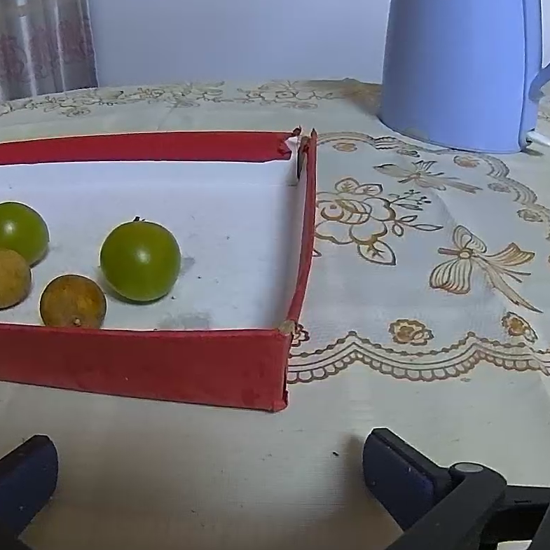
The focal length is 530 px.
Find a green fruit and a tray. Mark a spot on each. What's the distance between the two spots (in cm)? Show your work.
Green fruit: pixel (139, 256), depth ≈ 21.6 cm
Tray: pixel (233, 196), depth ≈ 30.9 cm
Difference across the image ≈ 6.4 cm
Depth difference = 30.9 − 21.6 = 9.3 cm
Total distance = √(difference across the image² + depth difference²) = √(6.4² + 9.3²) = 11.3 cm
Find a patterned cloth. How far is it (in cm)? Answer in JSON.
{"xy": [466, 282], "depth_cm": 23.4}
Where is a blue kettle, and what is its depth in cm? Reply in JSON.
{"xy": [466, 76], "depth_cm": 36.8}
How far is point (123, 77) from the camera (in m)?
1.259
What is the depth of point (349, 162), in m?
0.365
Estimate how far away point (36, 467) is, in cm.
11.2
